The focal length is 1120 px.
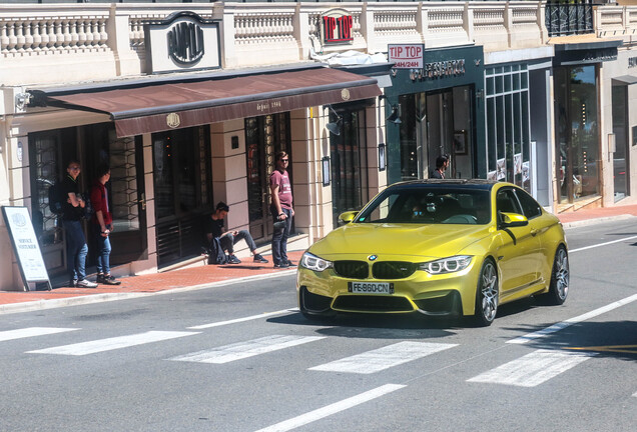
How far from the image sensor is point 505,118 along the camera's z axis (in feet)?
114

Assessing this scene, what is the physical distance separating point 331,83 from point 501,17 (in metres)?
14.4

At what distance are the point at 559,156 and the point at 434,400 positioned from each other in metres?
31.5

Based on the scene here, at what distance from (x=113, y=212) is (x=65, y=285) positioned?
2.51m

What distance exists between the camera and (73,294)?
15977 millimetres

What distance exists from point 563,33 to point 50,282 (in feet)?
89.3

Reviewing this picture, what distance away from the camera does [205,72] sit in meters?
20.9

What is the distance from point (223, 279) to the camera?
18938mm

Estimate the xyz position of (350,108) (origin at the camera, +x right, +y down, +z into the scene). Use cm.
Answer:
(74, -253, 2633)

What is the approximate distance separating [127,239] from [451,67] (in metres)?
13.7

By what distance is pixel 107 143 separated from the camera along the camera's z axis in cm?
1917

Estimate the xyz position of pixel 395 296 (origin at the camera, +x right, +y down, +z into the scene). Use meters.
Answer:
(0.78, 0.82, 11.36)

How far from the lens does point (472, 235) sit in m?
12.0

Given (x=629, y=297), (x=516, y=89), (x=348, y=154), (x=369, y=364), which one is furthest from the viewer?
(x=516, y=89)

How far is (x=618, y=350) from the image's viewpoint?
34.7 feet

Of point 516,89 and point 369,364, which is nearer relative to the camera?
point 369,364

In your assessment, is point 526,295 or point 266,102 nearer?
point 526,295

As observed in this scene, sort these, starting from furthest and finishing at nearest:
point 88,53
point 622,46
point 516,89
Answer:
point 622,46
point 516,89
point 88,53

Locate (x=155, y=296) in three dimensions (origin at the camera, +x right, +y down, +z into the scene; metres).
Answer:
(-2.40, 1.19, 16.52)

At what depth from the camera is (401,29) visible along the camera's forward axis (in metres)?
29.2

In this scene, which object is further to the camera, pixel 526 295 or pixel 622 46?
pixel 622 46

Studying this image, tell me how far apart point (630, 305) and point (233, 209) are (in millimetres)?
10053

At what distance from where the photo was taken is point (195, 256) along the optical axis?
2170cm
